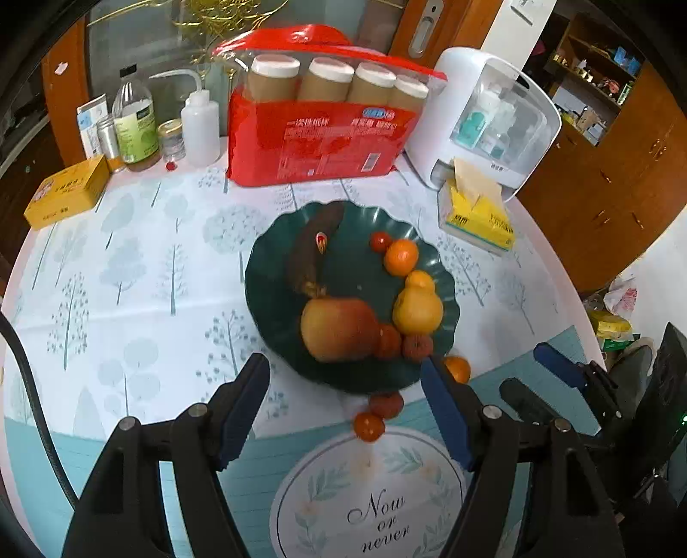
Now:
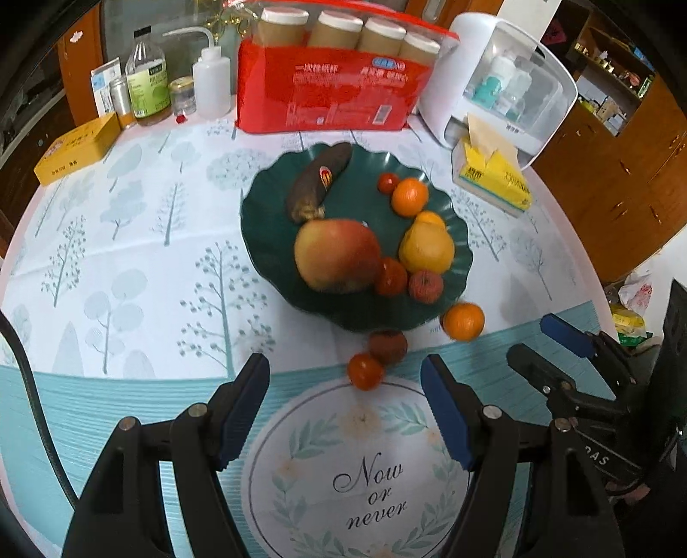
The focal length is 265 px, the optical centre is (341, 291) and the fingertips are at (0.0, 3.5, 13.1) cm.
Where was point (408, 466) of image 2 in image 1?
[409, 498]
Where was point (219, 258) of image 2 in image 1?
[227, 329]
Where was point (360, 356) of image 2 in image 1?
[363, 414]
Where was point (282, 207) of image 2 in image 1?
[282, 276]
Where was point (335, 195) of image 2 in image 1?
[331, 255]
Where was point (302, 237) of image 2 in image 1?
[307, 316]
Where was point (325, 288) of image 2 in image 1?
[330, 361]
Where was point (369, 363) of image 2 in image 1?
[371, 420]
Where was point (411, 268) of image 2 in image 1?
[404, 331]
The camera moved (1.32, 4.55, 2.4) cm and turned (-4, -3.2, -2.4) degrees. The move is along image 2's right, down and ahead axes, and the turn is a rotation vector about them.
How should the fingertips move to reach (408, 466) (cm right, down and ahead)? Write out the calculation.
Match in image 1: (409, 498)
Lens distortion: too large to triangulate
Estimated depth: about 17.9 cm
Right of the camera: about 5.6 cm
Down from the camera: about 14.6 cm
Offset = (right, down, depth) - fingertips = (5.6, 14.6, 17.9) - (0.0, 3.5, 13.1) = (5.6, 11.1, 4.8) cm
Between the fingers? no
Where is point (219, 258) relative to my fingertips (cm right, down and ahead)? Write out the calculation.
Match in image 1: (227, 329)
Lens distortion: too large to triangulate
Estimated depth: about 22.6 cm
Right of the camera: about -11.4 cm
Down from the camera: about -3.0 cm
Offset = (right, down, depth) - fingertips = (-11.4, -3.0, 22.6) - (0.0, 3.5, 13.1) = (-11.4, -6.5, 9.5) cm
Between the fingers? no
